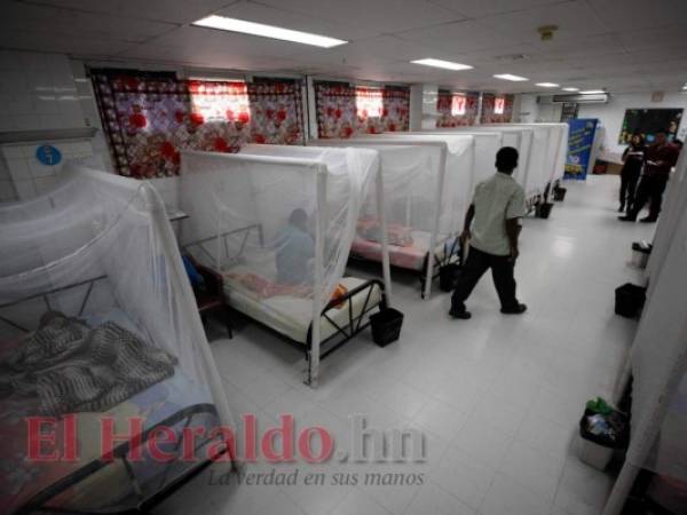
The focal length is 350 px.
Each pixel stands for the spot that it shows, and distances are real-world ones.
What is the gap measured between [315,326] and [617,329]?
2.90 meters

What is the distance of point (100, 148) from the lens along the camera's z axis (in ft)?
11.0

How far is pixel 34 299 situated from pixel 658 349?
389 centimetres

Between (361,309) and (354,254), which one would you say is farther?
(354,254)

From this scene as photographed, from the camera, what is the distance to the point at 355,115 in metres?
5.98

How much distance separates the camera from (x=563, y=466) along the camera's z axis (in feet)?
6.68

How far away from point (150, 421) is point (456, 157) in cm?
373

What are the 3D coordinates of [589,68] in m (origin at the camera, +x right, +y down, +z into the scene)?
(3.37, -2.60, 4.79)

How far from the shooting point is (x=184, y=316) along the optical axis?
1696mm

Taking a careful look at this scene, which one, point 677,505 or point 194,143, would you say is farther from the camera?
point 194,143

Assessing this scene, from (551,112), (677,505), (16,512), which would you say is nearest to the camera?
(16,512)

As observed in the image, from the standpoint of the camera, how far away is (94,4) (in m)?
1.71

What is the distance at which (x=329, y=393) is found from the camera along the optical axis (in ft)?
8.63

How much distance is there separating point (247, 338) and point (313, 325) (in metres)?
1.08

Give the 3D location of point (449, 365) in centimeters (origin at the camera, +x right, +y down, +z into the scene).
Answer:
(88, 90, 288)

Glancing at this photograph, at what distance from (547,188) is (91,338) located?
7815mm

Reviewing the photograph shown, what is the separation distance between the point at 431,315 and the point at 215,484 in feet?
7.89

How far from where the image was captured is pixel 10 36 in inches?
86.8

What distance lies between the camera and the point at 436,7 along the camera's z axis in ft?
6.71

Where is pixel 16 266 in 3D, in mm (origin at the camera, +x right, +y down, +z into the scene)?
(-2194, 58, 2338)

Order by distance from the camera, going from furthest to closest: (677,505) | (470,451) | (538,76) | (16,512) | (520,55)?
(538,76) → (520,55) → (470,451) → (677,505) → (16,512)

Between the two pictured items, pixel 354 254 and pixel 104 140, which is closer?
pixel 104 140

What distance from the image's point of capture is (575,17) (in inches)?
90.0
